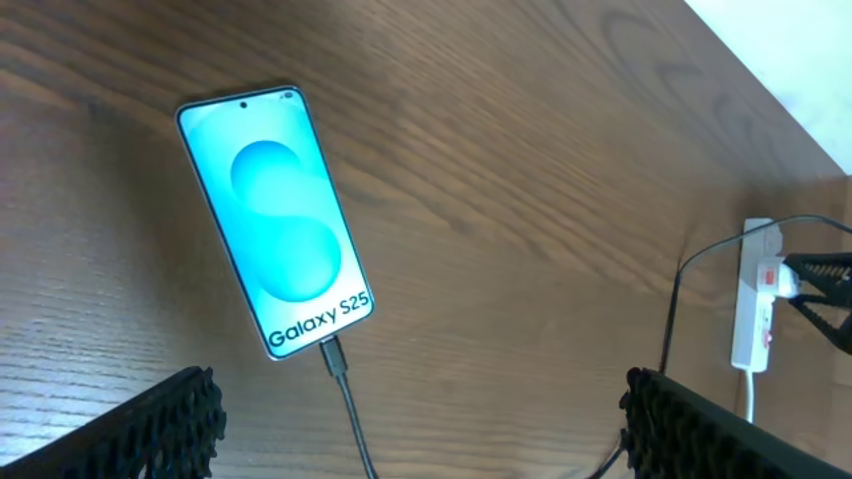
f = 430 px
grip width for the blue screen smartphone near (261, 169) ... 2.6 in
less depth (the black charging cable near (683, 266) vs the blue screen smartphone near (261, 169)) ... the blue screen smartphone
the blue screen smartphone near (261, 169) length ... 5.7 in
